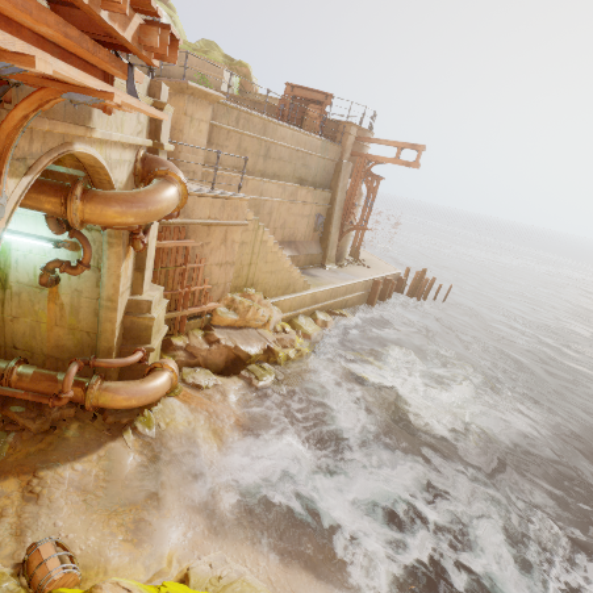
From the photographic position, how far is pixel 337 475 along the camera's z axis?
9939 mm

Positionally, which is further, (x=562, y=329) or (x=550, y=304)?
(x=550, y=304)

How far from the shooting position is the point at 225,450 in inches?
351

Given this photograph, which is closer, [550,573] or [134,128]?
[134,128]

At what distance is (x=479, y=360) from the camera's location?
22.0 meters

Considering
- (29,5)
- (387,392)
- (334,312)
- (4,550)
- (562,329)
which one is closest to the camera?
(29,5)

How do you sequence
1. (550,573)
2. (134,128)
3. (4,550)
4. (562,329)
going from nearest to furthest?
1. (4,550)
2. (134,128)
3. (550,573)
4. (562,329)

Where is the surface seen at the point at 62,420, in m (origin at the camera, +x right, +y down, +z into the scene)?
(-4.47, 2.36, 7.39)

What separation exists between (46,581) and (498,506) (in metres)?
10.2

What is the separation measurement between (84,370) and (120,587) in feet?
15.0

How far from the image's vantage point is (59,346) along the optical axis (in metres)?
7.66

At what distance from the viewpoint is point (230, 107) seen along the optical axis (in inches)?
563

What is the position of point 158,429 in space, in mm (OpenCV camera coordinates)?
(-2966, 2846, 8504)

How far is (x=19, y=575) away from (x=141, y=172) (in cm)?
626

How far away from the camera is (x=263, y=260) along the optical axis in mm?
13866

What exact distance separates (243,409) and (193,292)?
11.3ft

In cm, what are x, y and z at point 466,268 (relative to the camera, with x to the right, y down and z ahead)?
(2058, -314, 5539)

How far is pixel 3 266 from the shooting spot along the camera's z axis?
7.15m

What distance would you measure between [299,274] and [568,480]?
418 inches

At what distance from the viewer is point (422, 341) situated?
22.9m

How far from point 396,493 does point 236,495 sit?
13.5 ft

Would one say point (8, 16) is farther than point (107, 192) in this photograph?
No

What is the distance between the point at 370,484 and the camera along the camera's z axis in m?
9.98
